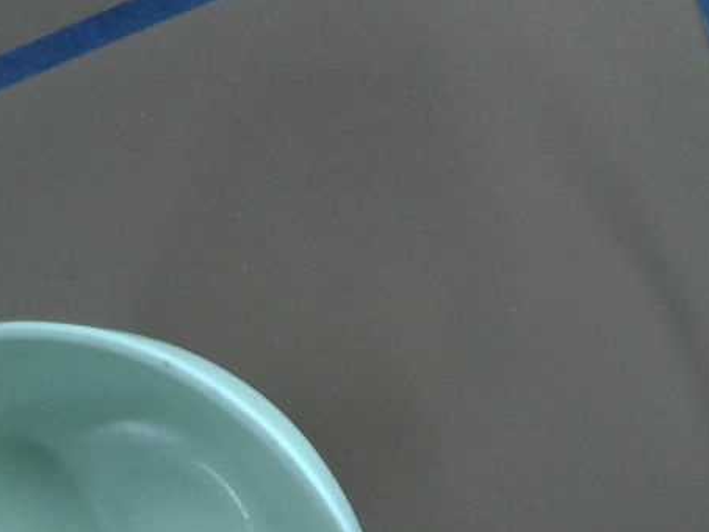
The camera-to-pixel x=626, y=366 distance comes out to 205mm.
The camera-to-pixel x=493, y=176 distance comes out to 205mm.
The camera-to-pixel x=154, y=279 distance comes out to 217mm.
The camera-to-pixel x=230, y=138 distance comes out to 211mm.
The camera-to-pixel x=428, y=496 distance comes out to 213mm.
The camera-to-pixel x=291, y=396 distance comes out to 215mm.
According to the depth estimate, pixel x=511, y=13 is 201mm from the camera.
